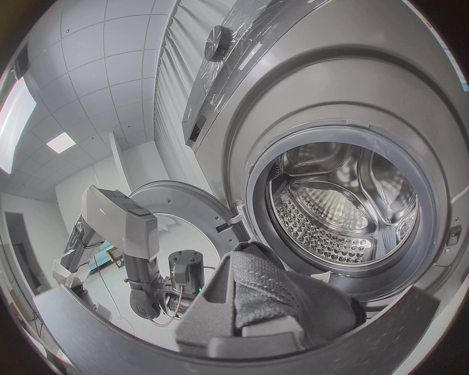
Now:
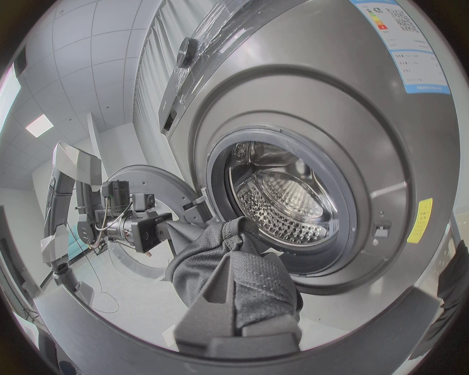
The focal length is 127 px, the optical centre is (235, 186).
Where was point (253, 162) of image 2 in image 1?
[287, 173]
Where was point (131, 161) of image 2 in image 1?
[154, 178]
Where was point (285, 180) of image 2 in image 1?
[324, 190]
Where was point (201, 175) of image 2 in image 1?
[236, 191]
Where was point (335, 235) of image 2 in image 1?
[397, 250]
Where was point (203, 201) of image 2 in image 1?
[239, 221]
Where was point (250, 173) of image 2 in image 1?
[285, 185]
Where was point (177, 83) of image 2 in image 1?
[206, 82]
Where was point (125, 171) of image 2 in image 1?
[149, 187]
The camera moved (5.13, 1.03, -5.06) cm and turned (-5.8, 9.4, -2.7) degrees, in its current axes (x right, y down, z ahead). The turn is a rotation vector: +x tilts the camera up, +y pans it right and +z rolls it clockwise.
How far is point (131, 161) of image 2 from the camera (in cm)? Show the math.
Same point in image 1: (154, 178)
Lens distortion: too large to triangulate
Depth by eye ≈ 306.5 cm
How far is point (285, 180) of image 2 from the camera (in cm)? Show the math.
Same point in image 1: (324, 190)
Lens distortion: too large to triangulate
Depth by eye ≈ 50.3 cm
